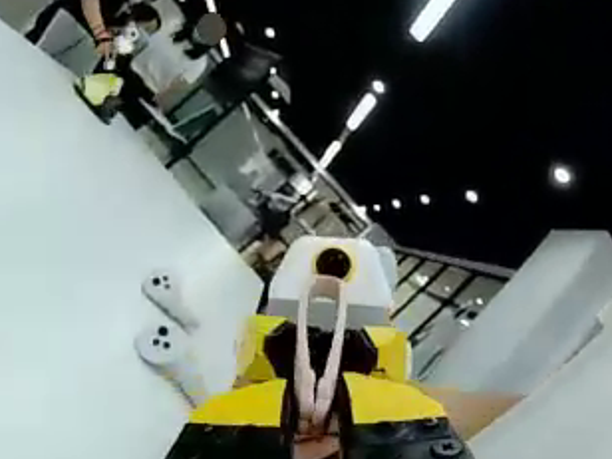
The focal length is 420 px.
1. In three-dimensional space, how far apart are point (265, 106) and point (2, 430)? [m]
5.930 metres
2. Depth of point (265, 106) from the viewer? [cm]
582.9 centimetres
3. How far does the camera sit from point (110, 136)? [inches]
52.7 inches
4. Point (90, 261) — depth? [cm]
58.4 centimetres
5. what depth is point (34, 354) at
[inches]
13.0 inches
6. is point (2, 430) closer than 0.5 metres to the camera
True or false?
true
